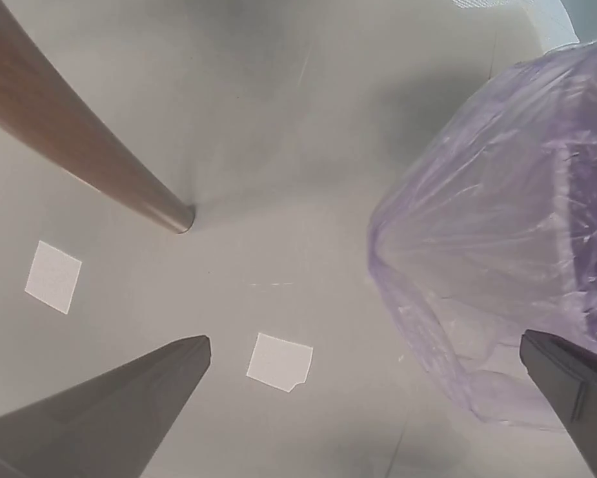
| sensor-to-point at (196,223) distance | 348 mm |
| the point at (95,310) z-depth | 338 mm |
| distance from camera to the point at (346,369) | 360 mm |
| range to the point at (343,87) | 361 mm |
